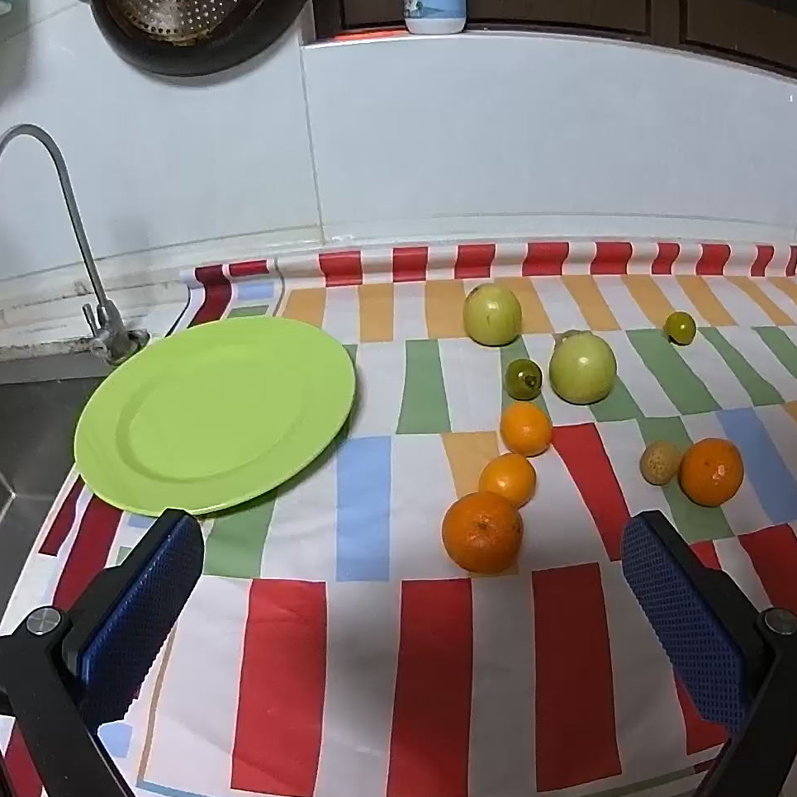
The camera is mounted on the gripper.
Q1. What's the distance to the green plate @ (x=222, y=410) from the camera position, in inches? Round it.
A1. ~14 inches

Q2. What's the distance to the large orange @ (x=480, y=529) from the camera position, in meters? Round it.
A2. ~0.24 meters

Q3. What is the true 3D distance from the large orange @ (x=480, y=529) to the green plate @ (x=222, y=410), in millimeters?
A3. ~222 millimeters

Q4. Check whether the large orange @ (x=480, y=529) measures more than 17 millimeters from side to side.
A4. yes

